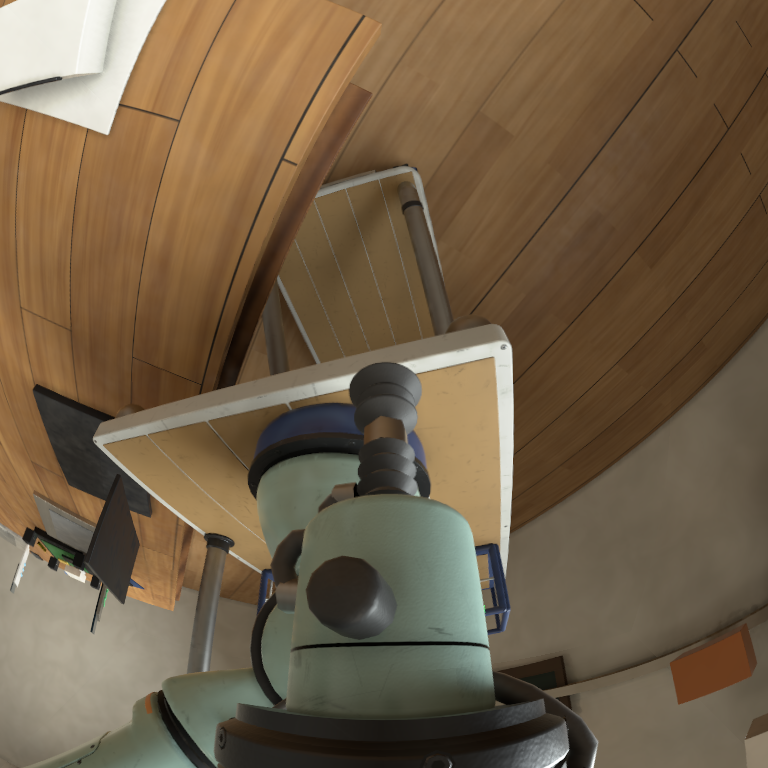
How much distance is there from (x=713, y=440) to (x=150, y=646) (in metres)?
6.248

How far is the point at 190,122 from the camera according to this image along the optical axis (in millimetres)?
283

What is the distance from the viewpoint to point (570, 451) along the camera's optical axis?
2.049 m

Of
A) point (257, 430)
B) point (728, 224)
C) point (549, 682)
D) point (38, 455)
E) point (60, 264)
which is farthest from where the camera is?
point (549, 682)

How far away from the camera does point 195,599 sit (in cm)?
411.5

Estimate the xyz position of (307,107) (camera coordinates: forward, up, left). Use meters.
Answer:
(0.291, 0.280, 0.077)

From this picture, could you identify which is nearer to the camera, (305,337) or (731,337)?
(305,337)

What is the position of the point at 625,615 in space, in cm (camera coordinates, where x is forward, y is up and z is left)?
(162.5, -146.1, -152.4)

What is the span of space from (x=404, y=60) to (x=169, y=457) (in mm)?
1130

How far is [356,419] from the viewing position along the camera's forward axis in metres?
0.114

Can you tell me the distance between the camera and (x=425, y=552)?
61 millimetres

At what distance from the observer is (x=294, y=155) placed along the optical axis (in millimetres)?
326

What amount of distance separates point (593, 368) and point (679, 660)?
1.463 meters

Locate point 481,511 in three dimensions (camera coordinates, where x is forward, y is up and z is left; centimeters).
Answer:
(45.1, -16.8, -12.9)

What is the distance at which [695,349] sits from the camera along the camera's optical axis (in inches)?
59.60

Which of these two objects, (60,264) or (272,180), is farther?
(60,264)

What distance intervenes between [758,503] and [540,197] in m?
1.985

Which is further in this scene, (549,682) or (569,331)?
(549,682)

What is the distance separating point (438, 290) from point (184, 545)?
4.344ft

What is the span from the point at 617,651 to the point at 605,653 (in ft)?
0.301

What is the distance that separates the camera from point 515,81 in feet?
2.588

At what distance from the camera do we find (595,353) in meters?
1.524

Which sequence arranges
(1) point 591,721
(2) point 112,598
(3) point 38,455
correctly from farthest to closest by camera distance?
(2) point 112,598 → (1) point 591,721 → (3) point 38,455
